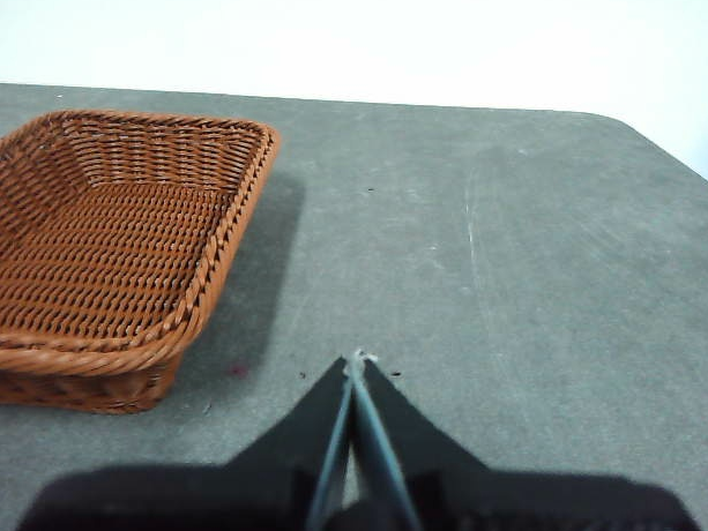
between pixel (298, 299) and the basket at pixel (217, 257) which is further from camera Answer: pixel (298, 299)
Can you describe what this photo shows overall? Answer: A brown woven basket sits on the left side of a gray, slightly marked surface, with a plain white background behind it. The dark fingers of a gripper reach in from the bottom edge. The rest of the surface is mostly bare apart from a few small specks and scratches.
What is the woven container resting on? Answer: It is resting on a gray surface.
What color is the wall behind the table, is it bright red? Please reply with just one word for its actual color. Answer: White
